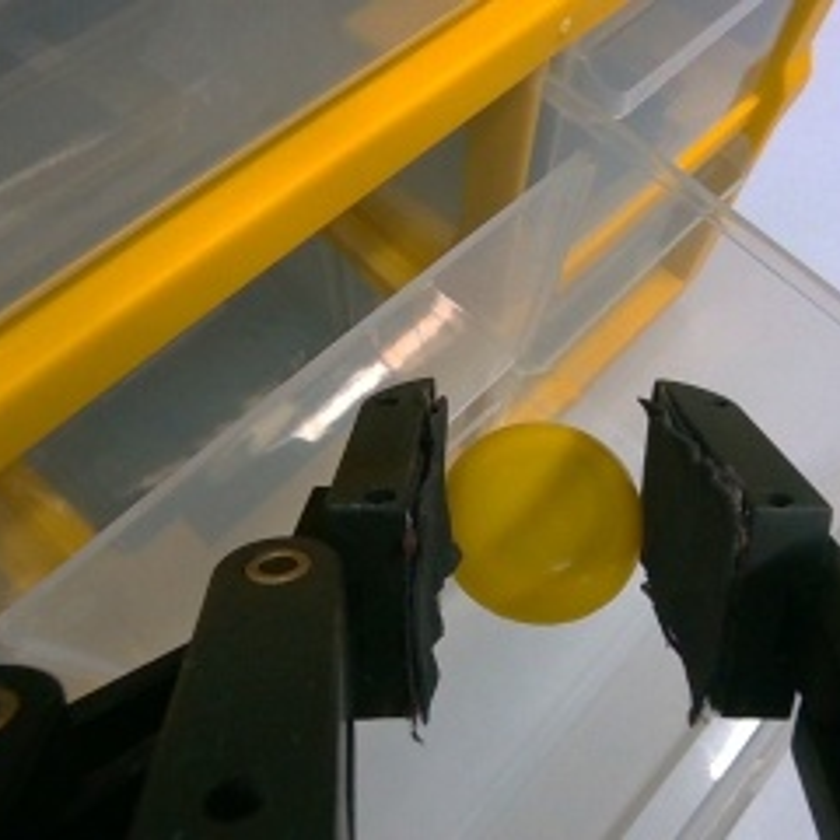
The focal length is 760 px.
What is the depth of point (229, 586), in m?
0.067
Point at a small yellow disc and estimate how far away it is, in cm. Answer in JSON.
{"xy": [540, 495], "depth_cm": 8.9}
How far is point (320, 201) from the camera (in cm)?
10.4
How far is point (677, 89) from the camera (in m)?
0.190
